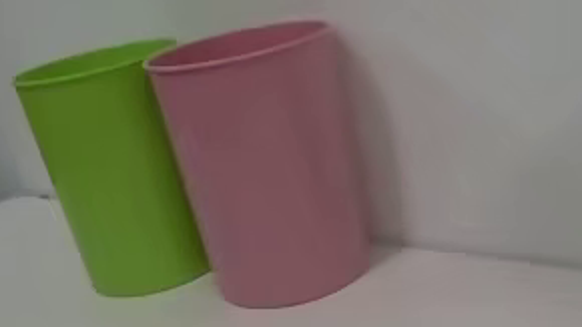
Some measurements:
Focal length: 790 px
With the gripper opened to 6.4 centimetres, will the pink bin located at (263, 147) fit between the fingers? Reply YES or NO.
NO.

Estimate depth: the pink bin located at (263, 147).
~23.4 inches.

